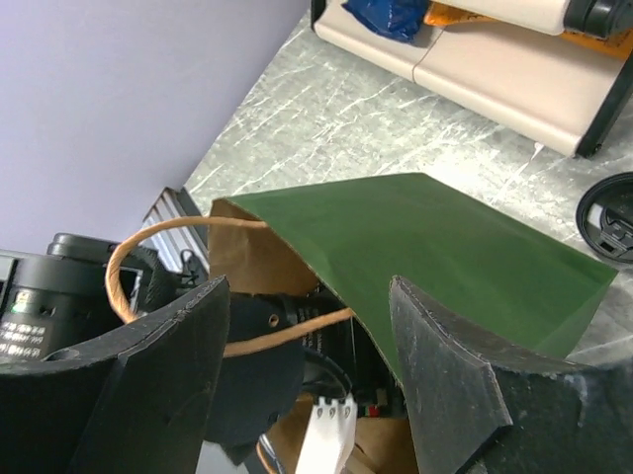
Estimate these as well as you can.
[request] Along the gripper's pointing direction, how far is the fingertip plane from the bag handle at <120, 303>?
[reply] approximately 0.9 centimetres
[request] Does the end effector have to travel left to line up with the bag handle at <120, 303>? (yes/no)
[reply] yes
